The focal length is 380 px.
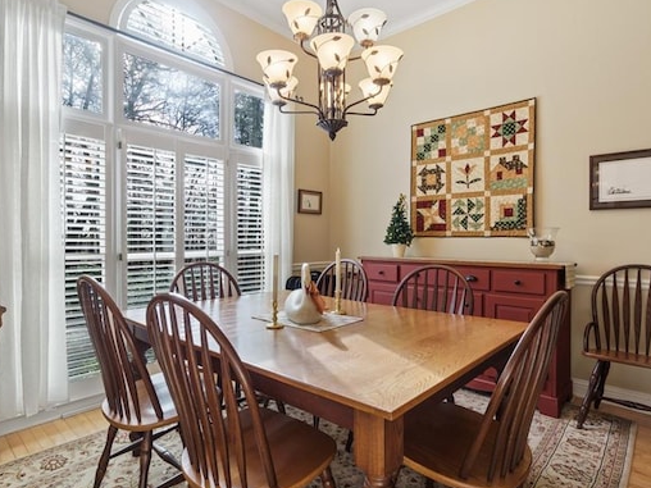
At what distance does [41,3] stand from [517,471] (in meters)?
3.38

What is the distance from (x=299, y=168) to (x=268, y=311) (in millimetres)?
2358

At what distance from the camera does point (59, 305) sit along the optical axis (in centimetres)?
243

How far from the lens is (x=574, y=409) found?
8.36 ft

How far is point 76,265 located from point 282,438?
202 centimetres

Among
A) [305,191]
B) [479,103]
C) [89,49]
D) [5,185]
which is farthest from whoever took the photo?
[305,191]

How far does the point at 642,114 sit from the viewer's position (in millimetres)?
2498

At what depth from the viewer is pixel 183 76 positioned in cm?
316

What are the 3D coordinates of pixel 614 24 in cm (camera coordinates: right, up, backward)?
(201, 152, -261)

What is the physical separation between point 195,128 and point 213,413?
2.70m

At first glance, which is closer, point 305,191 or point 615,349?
point 615,349

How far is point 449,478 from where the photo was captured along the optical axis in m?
1.12

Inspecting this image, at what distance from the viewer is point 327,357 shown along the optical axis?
1.30 m

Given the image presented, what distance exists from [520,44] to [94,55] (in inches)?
126

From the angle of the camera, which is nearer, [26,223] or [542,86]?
[26,223]

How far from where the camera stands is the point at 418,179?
142 inches

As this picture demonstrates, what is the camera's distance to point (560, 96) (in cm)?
283

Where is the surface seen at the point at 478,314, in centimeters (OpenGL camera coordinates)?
(113, -52, -276)

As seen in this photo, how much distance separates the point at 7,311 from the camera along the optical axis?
2.24m

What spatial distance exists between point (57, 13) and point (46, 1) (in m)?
0.07

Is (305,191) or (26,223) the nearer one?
(26,223)

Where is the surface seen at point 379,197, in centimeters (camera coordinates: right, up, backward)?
(57, 48, -393)

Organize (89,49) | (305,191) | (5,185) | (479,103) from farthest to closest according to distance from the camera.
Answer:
(305,191), (479,103), (89,49), (5,185)
